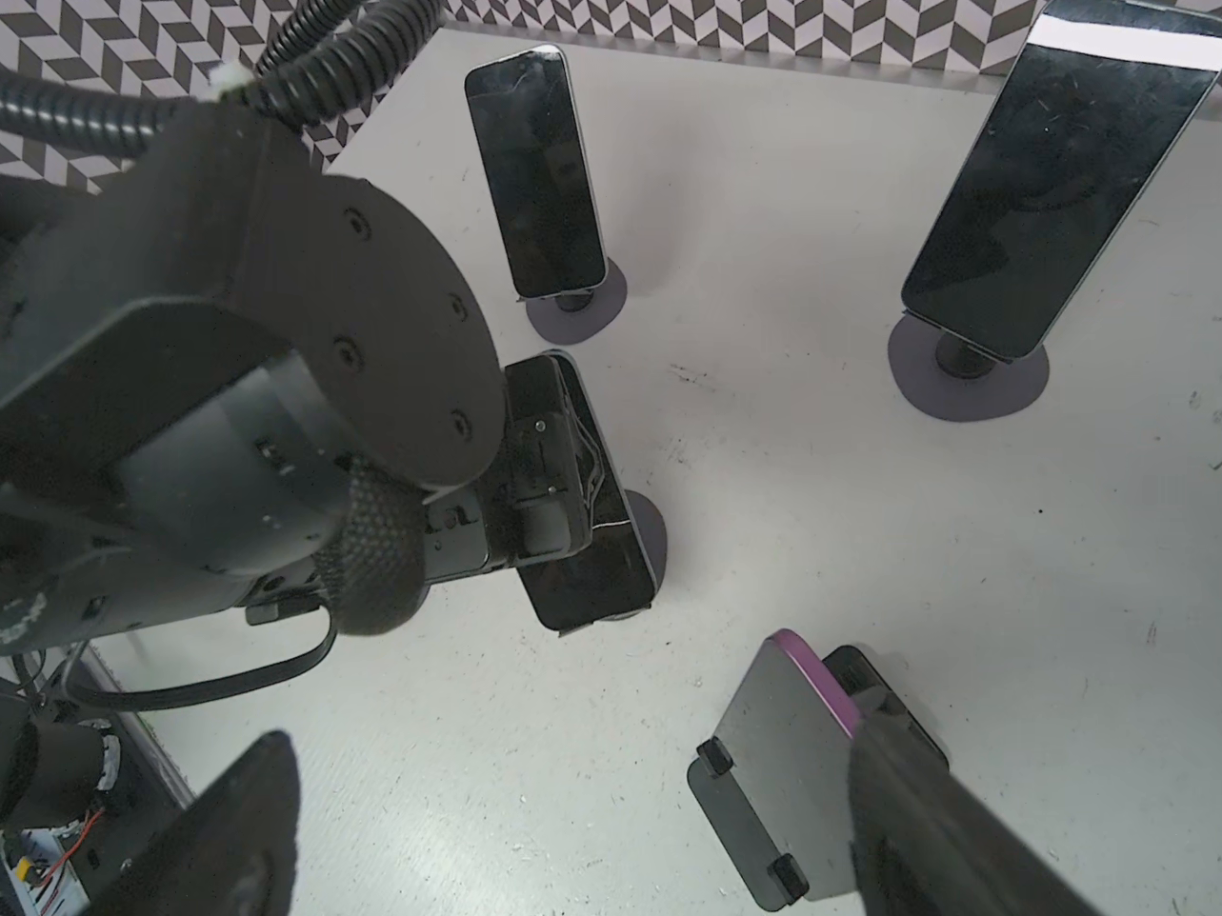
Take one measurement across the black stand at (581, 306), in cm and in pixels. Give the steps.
Actual size: about 8.0 cm
Opposite edges: (536, 330), (626, 284)
Size in the image = sqrt((626 - 536)^2 + (330 - 284)^2) = 101 px
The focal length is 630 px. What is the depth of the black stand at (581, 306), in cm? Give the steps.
Distance = focal length * actual size / size in the image = 630 * 8.0 / 101 = 49.9 cm
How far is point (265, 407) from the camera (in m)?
0.096
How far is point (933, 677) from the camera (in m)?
0.330
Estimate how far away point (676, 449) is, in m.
0.433
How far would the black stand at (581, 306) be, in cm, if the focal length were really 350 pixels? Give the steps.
Distance = focal length * actual size / size in the image = 350 * 8.0 / 101 = 27.7 cm
